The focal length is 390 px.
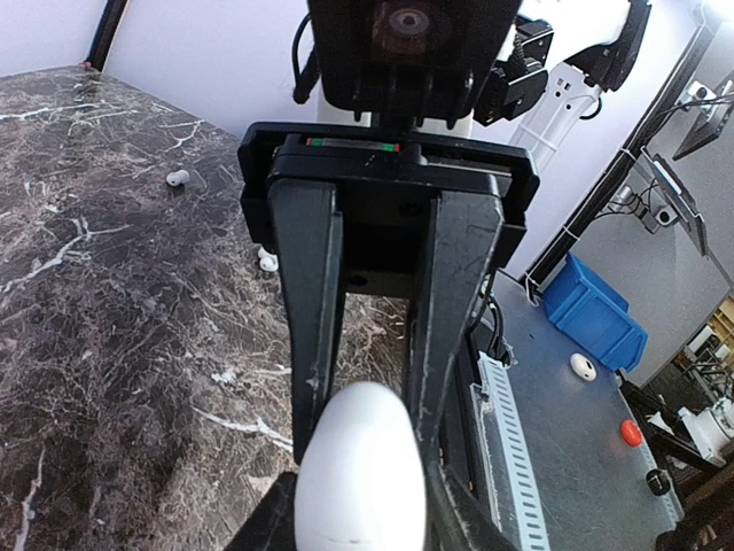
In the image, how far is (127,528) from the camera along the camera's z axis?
142 millimetres

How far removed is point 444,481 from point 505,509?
262mm

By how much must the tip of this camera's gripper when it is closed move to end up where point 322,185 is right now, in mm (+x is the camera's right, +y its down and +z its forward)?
(-12, -80, 17)

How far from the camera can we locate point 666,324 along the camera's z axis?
40.80 inches

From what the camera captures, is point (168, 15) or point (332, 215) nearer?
point (332, 215)

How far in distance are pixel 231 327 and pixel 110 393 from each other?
4.40 inches

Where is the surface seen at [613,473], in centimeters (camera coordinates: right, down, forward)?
(33.1, 25.4, 39.2)

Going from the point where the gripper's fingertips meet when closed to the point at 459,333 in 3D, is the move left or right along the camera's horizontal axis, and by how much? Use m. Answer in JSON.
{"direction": "right", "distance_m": 0.024}

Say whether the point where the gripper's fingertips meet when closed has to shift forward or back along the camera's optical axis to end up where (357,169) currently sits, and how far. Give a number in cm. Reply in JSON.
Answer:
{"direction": "forward", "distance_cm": 1.8}

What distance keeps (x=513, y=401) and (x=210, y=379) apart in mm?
330

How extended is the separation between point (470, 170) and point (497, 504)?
278 mm

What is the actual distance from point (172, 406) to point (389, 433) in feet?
0.610

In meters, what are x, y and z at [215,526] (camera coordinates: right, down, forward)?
(-0.075, 0.130, 0.168)

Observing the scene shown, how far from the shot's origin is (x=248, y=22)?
578 mm

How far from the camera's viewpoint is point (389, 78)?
0.073m

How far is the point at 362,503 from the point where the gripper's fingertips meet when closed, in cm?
3.8

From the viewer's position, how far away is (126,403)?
195 mm

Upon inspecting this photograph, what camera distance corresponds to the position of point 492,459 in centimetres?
31.3

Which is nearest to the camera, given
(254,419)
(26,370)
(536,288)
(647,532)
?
(26,370)

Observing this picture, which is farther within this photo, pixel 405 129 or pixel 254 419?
pixel 254 419

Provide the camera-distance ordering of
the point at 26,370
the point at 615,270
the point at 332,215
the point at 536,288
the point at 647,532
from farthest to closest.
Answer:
1. the point at 615,270
2. the point at 536,288
3. the point at 647,532
4. the point at 26,370
5. the point at 332,215

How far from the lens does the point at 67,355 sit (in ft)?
0.627

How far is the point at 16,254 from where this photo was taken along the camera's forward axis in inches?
8.42

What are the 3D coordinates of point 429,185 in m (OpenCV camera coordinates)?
(0.020, -0.026, 0.108)

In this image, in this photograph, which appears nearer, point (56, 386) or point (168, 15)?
point (56, 386)

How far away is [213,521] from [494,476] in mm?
237

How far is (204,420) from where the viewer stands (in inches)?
8.53
